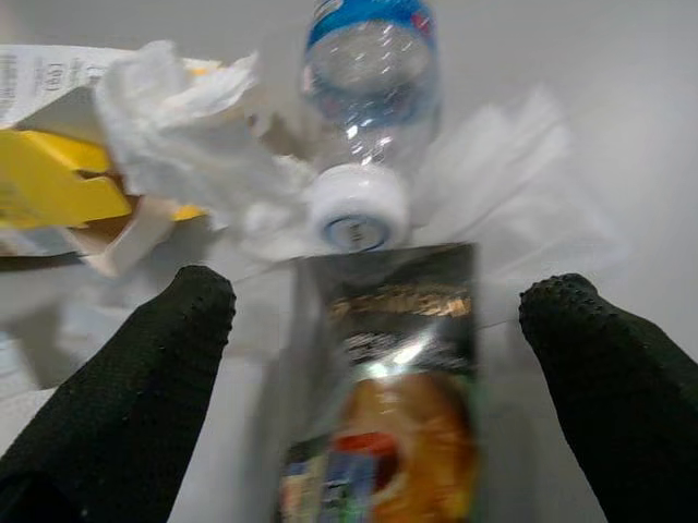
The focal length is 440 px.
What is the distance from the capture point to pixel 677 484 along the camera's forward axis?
0.061 metres

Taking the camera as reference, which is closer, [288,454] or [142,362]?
[142,362]

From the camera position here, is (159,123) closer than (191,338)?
No

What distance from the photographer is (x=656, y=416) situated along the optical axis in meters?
0.063

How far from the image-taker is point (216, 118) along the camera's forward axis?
0.138 metres

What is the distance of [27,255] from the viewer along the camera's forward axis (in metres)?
0.187

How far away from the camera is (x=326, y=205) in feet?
0.445

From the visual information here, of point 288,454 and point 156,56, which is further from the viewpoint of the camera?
point 156,56

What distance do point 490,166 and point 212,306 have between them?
110 millimetres

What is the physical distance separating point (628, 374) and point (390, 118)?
11.5 cm

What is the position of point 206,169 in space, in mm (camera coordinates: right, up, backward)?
(-43, 28, -136)

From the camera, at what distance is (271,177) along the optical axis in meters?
0.140

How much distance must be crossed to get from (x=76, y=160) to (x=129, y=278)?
46mm

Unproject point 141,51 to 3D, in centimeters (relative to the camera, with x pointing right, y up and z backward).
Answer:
(-6.3, 6.4, -13.5)

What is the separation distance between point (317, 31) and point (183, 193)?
81 millimetres

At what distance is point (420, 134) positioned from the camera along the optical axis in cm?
15.7

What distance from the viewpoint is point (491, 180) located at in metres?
0.150
